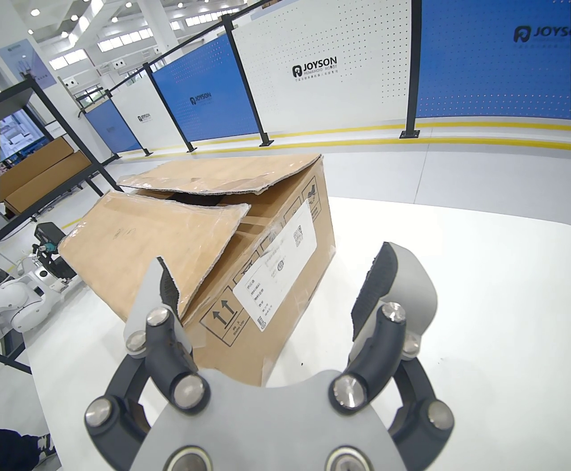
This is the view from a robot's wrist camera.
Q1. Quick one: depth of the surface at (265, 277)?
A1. Its depth is about 19.8 cm.

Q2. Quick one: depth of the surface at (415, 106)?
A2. Its depth is about 162.6 cm.

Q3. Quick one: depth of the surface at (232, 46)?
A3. Its depth is about 189.5 cm.

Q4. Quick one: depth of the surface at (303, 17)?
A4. Its depth is about 153.8 cm.

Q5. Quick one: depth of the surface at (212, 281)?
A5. Its depth is about 16.0 cm.

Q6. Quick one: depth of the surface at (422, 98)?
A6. Its depth is about 157.3 cm.

